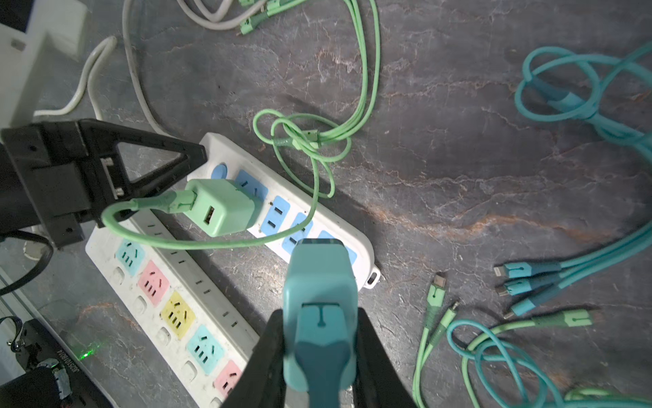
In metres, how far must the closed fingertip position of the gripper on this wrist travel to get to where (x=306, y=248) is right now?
0.03

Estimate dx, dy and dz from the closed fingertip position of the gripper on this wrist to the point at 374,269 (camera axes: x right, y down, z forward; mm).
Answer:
(46, 8, 99)

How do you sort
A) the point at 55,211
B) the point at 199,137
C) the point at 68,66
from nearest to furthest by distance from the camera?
the point at 55,211
the point at 199,137
the point at 68,66

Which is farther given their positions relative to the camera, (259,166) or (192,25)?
(192,25)

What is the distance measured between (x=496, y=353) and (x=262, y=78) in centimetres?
29.9

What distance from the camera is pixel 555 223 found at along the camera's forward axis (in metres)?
0.16

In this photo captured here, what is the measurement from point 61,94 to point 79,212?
316mm

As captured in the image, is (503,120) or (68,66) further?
(68,66)

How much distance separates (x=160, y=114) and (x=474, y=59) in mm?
321

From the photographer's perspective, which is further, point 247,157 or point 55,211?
point 247,157

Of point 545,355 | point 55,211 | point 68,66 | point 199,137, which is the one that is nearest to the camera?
point 55,211

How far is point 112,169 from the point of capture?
0.531 feet

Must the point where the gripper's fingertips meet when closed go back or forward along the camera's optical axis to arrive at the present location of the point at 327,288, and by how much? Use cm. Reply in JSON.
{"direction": "back", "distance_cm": 1.7}

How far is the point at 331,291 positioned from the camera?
7.7 cm

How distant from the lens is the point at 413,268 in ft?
0.62

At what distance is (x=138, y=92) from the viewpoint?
10.78 inches

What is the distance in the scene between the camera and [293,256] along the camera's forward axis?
92 mm

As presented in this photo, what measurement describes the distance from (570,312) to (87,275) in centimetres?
51.8

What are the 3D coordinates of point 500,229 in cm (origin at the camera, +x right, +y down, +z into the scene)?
(13.6, 2.4, 17.1)

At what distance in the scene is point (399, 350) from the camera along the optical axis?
19.4cm

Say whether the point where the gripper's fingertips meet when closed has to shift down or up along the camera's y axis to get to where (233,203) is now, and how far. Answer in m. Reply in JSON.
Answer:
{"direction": "up", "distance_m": 0.044}

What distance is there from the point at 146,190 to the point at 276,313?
0.509 feet

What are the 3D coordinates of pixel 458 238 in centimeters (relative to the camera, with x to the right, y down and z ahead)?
(10.9, 3.2, 18.0)

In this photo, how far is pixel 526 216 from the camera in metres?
0.17

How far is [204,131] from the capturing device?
0.25 meters

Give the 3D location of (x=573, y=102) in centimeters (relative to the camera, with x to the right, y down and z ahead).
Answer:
(15.9, -5.5, 14.3)

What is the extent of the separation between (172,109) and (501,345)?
36.8cm
